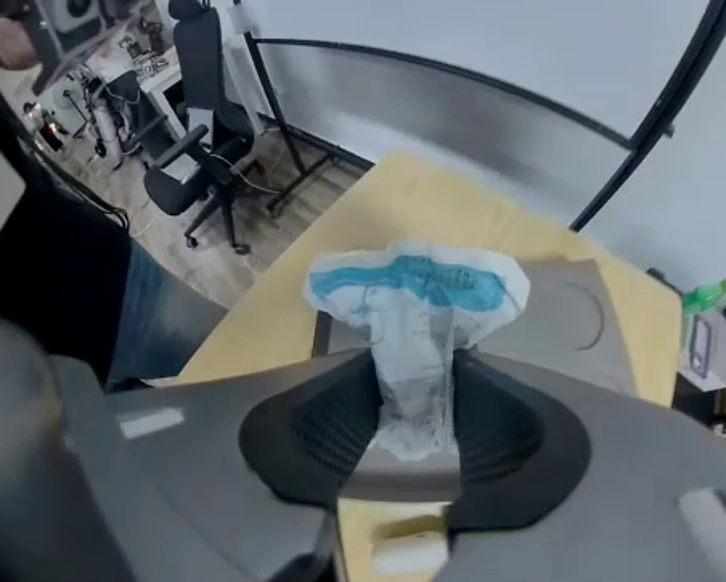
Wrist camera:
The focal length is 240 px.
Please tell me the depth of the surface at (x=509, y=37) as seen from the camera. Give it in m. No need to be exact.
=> About 0.20 metres
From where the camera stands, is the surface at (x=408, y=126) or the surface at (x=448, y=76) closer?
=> The surface at (x=448, y=76)
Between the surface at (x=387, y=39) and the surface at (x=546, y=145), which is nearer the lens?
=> The surface at (x=387, y=39)
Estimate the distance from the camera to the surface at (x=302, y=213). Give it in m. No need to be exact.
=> About 1.32 metres
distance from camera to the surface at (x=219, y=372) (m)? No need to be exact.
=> About 0.33 metres
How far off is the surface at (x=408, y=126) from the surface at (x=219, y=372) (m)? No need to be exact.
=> About 0.97 metres
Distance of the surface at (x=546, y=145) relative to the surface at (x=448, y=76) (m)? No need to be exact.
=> About 0.38 metres
